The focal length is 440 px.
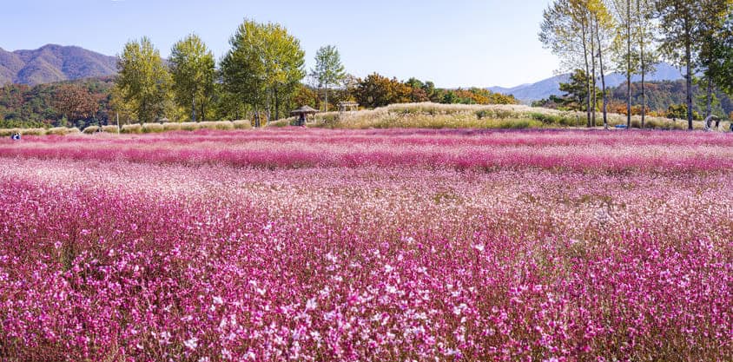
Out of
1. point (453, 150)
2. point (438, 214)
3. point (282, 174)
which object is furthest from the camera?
point (453, 150)

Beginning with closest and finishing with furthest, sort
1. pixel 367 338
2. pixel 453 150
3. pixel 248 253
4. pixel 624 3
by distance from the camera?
pixel 367 338 < pixel 248 253 < pixel 453 150 < pixel 624 3

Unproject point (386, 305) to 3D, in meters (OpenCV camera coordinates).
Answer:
(0.10, 0.67, 2.37)

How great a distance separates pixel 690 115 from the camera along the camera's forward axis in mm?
24141

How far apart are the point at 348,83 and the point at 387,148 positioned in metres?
58.4

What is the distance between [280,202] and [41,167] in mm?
7807

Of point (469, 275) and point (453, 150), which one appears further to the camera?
point (453, 150)

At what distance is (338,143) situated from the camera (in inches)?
591

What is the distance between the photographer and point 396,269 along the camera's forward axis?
9.23ft

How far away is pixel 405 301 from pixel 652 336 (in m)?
1.42

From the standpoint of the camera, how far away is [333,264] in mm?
3074

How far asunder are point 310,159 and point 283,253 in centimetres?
789

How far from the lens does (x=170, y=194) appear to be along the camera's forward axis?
5.43 meters

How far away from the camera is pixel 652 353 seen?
2.27 m

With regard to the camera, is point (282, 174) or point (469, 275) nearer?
point (469, 275)

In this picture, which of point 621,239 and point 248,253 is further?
point 621,239

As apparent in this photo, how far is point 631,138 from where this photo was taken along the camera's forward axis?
15.3 meters

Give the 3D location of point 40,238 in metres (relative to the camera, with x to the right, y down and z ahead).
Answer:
(-2.71, 0.48, 3.67)

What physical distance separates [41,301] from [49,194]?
335 cm

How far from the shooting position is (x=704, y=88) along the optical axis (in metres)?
28.2

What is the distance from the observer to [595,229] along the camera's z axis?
4.37 m

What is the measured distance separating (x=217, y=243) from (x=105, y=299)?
100 cm

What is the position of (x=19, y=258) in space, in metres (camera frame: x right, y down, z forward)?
(-2.46, 0.55, 3.13)
